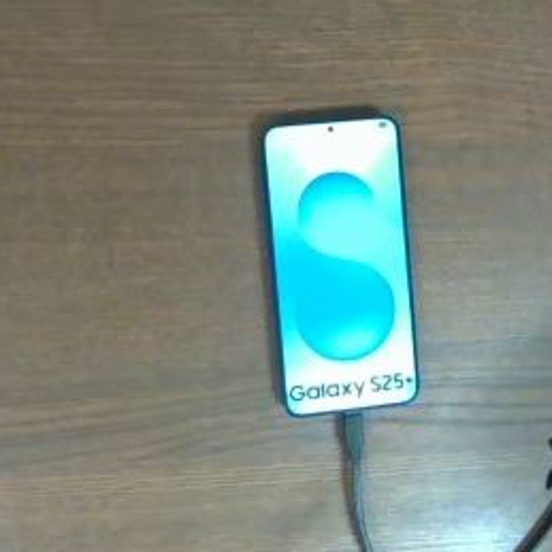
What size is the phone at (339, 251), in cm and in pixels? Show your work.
Real size: about 15.8 cm
Endpoints: (330, 121), (351, 410)
Size in the image = sqrt((351 - 330)^2 + (410 - 121)^2) = 290 px
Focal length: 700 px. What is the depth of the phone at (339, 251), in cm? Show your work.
Distance from the camera = focal length * real size / size in the image = 700 * 15.8 / 290 = 38.1 cm
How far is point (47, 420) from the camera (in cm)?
36.8
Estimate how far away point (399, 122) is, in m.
0.39
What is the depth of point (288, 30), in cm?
38.0
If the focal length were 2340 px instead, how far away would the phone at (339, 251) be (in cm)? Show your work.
Distance from the camera = focal length * real size / size in the image = 2340 * 15.8 / 290 = 127.5 cm
